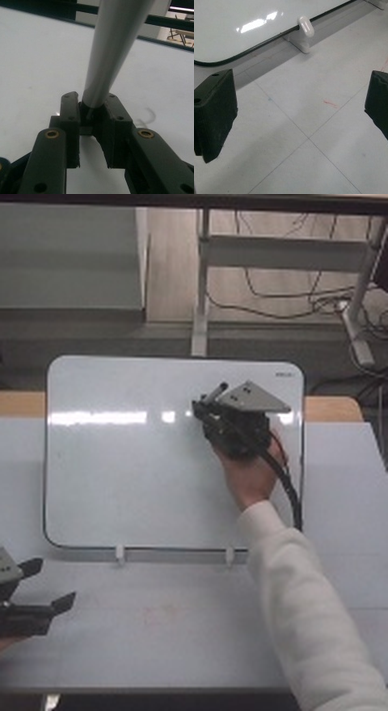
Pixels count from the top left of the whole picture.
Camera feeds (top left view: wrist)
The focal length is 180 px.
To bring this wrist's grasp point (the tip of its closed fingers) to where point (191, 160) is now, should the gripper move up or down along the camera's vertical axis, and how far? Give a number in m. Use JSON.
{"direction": "down", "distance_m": 0.028}

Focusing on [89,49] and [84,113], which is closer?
[84,113]

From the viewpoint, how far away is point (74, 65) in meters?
0.141

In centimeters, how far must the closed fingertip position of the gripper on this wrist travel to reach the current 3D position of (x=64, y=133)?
4.5

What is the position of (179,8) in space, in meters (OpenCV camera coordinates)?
(0.615, -0.673, 1.425)

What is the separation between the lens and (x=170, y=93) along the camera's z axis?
0.118 m

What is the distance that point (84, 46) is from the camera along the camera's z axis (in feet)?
0.481

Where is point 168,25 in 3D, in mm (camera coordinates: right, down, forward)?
(349, -354, 921)

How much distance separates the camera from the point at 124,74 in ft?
0.423

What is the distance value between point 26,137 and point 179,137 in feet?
0.329

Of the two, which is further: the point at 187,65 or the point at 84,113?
the point at 187,65

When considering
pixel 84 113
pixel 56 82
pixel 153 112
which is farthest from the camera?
pixel 56 82

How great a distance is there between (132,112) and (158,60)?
0.139 ft

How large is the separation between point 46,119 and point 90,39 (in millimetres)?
76

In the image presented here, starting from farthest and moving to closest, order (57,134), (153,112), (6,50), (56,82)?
(6,50)
(56,82)
(153,112)
(57,134)

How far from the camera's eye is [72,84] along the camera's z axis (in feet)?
0.441

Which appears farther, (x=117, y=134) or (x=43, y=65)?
(x=43, y=65)

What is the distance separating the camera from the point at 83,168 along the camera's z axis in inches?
4.31

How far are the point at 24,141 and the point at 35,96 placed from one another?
3.6 centimetres

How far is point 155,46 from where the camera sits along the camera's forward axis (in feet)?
0.437

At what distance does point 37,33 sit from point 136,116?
0.122 meters

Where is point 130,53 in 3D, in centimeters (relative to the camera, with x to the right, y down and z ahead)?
(2.4, -3.3, 13.5)

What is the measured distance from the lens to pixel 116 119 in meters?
0.075

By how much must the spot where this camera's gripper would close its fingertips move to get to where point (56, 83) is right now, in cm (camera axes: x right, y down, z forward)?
(-2.6, -1.7, 2.5)

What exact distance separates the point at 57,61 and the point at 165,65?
82mm

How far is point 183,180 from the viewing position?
52 millimetres

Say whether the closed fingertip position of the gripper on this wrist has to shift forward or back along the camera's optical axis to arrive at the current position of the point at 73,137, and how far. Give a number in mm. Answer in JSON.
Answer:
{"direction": "back", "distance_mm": 39}
